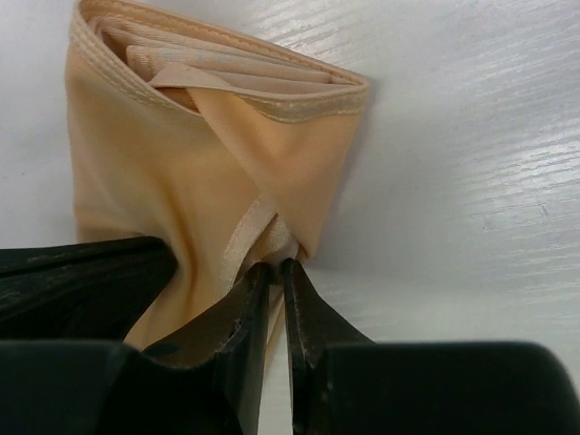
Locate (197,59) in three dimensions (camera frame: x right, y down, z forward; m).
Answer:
(-0.028, -0.048, 0.125)

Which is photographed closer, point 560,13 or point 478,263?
point 560,13

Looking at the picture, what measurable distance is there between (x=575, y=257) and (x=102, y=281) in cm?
15.1

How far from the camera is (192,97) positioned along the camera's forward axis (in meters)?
0.12

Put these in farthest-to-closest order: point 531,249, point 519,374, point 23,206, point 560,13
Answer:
point 23,206 → point 531,249 → point 560,13 → point 519,374

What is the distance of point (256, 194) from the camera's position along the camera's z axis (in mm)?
137

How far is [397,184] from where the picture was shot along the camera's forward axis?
136mm

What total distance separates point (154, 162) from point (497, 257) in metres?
0.12

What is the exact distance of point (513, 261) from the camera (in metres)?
0.14

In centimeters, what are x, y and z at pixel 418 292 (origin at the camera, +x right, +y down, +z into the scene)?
(4.7, 2.7, 15.0)

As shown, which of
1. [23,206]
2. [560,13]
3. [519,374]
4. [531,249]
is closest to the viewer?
[519,374]

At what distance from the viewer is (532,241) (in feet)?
0.43

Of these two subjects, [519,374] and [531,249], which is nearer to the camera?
[519,374]

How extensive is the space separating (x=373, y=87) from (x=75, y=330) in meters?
0.12

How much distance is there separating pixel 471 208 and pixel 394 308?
0.05 metres

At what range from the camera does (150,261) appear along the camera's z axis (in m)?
0.15

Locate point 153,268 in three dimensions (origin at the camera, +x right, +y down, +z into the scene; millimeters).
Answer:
(-49, 18, 149)

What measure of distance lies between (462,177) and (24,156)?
16.9cm

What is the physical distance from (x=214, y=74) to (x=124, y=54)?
0.099 feet

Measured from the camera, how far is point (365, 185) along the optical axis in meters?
0.14

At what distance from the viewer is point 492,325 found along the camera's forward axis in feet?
0.48

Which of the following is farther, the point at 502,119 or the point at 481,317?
the point at 481,317

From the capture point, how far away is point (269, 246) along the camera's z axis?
0.14m
